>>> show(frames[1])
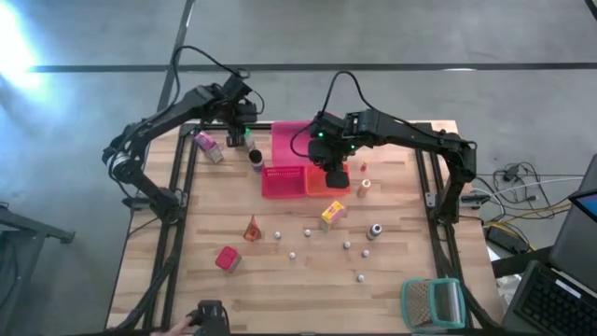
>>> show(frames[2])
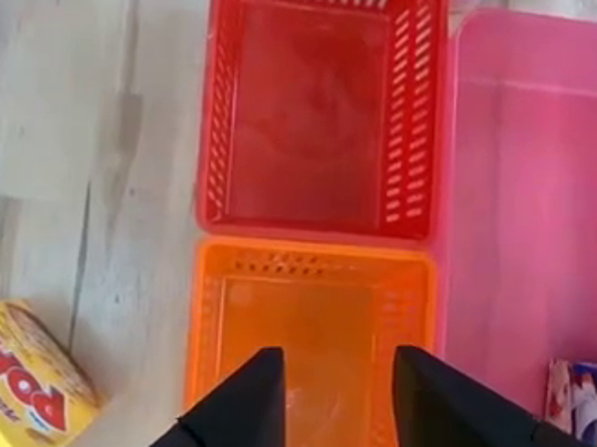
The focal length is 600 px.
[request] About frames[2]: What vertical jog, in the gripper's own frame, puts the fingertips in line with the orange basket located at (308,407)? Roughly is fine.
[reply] Looks like 5 inches down.
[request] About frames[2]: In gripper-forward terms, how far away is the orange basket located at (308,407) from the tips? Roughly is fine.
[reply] Roughly 7 inches ahead of the tips.
